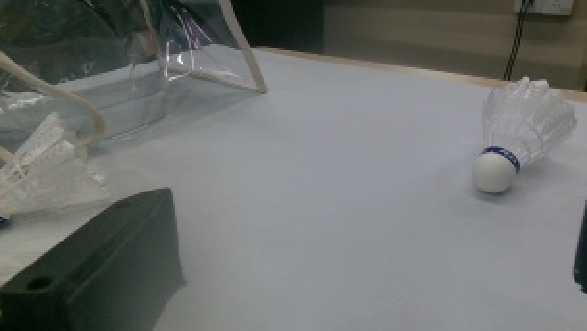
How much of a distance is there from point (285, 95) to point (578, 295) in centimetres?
34.7

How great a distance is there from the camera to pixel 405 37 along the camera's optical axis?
159.5cm

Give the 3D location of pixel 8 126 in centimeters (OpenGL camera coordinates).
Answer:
(-26.7, 3.7, -42.5)

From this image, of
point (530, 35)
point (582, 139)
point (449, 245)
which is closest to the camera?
point (449, 245)

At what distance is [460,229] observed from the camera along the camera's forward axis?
0.732 ft

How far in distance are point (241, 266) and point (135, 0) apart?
1.025 ft

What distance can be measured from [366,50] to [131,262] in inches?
69.06

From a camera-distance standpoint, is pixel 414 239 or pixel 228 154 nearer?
pixel 414 239

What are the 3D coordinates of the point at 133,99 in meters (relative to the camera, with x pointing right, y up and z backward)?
(-0.171, 0.072, -0.476)

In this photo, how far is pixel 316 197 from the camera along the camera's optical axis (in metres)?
0.269

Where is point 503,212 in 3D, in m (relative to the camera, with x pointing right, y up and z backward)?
(0.123, -0.028, -0.232)

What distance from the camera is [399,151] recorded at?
317 mm

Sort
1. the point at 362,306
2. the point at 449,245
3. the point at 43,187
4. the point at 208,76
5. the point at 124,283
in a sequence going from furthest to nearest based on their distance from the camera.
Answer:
the point at 208,76
the point at 43,187
the point at 449,245
the point at 362,306
the point at 124,283

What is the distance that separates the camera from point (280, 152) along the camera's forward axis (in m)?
0.332

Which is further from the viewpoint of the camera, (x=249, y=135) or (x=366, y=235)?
(x=249, y=135)

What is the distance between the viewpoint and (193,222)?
0.848 feet

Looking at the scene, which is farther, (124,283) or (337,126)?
(337,126)

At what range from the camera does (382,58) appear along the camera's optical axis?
1694mm

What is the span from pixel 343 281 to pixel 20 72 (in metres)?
0.252

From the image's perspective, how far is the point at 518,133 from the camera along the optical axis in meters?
0.251

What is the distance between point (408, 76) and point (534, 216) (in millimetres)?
293

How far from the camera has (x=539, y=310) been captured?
16.8cm

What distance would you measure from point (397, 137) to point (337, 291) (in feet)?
0.589
